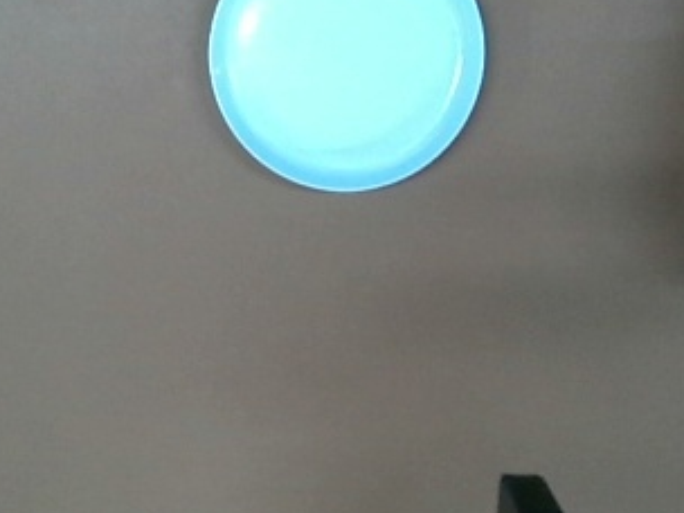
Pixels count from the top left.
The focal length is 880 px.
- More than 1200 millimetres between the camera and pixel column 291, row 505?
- nope
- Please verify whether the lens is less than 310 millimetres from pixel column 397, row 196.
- nope
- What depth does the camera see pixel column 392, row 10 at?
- Around 586 millimetres.
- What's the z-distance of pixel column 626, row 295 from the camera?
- Its depth is about 640 millimetres.
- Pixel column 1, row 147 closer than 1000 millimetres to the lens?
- yep
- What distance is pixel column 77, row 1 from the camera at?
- Pixel column 77, row 1 sits about 587 millimetres away.
